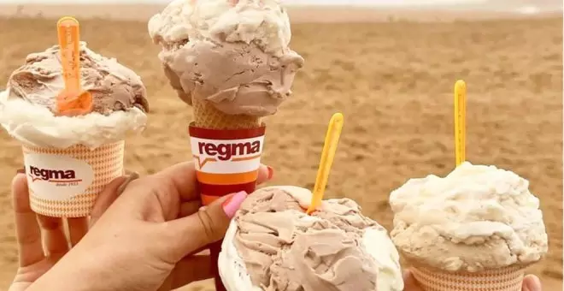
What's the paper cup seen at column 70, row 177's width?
about 0.072 metres

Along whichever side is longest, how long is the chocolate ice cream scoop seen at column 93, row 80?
about 0.098 metres

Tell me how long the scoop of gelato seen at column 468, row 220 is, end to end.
about 0.101 metres

